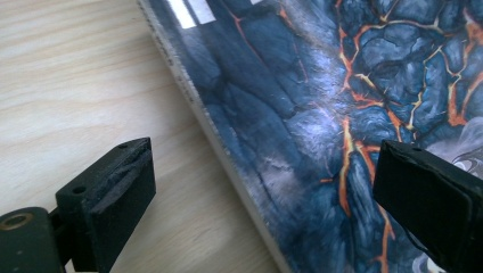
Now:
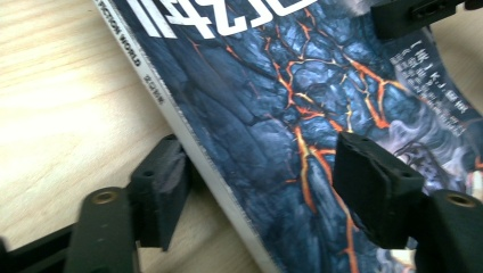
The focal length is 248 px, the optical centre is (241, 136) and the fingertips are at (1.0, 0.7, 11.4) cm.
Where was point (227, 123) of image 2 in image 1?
[259, 118]
